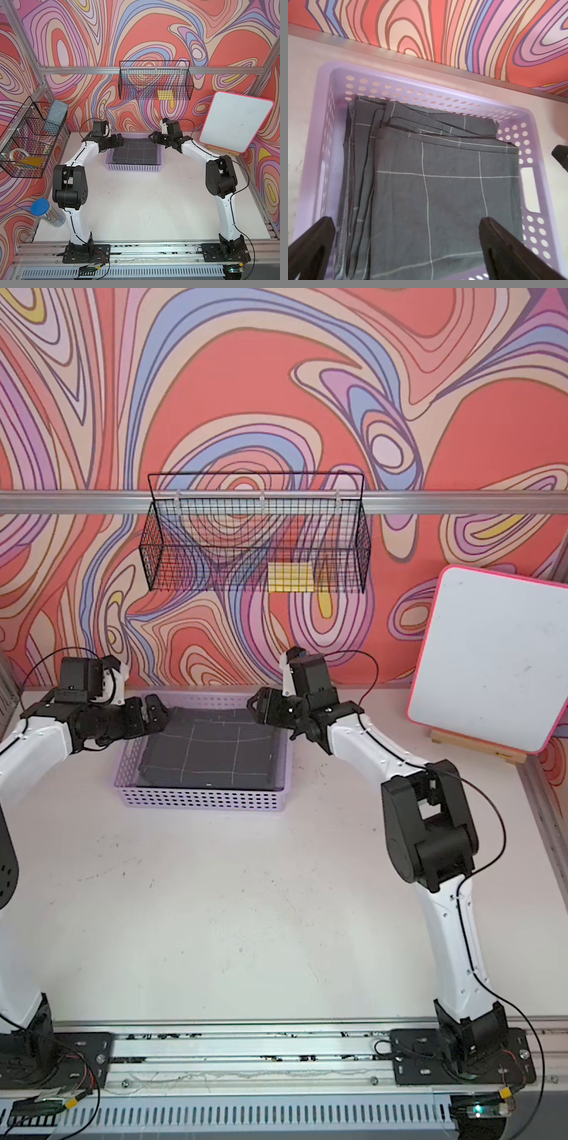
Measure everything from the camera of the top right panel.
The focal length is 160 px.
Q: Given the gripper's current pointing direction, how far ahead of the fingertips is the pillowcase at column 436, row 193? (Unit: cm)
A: 8.8
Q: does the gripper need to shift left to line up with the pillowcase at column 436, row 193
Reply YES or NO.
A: NO
